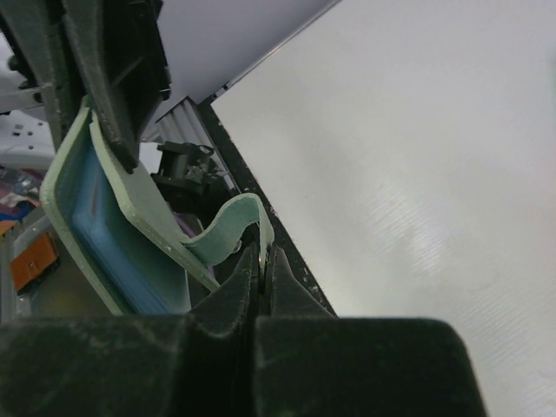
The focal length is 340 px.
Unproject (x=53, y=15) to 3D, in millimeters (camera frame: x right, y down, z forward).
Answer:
(-91, -78, 135)

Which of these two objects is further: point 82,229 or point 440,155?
point 440,155

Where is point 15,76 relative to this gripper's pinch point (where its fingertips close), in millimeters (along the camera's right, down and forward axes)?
(-213, -131, 129)

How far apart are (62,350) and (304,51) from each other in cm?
69.6

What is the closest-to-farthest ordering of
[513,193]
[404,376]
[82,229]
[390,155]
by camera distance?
[404,376]
[82,229]
[513,193]
[390,155]

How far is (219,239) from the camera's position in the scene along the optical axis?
15.4cm

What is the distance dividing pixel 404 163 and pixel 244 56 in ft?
1.43

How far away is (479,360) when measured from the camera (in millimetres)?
364

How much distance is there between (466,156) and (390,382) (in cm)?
49.1

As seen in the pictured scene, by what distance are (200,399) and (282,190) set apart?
0.51 m

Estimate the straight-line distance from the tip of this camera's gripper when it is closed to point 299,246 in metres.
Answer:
0.35

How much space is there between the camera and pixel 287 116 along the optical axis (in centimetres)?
60.6

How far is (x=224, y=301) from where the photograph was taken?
0.09 metres

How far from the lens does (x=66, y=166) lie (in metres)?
0.11

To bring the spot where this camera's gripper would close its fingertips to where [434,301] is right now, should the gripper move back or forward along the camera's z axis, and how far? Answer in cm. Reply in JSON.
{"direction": "forward", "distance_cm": 25.4}

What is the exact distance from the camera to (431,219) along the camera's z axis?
1.443 ft

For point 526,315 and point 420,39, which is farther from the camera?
point 420,39

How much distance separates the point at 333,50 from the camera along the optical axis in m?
0.62

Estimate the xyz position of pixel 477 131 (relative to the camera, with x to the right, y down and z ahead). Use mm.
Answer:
(267, -107, 457)

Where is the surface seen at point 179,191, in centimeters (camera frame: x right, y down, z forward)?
(-13.9, -2.6, 46.9)

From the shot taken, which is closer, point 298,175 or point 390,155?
point 390,155

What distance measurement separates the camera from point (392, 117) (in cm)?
51.9

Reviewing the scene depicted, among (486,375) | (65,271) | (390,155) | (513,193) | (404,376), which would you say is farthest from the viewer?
(65,271)

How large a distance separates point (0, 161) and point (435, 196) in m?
0.56

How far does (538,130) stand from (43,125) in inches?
24.70

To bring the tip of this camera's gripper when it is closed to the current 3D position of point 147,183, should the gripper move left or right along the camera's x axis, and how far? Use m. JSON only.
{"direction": "left", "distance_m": 0.054}

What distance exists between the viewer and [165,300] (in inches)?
4.90
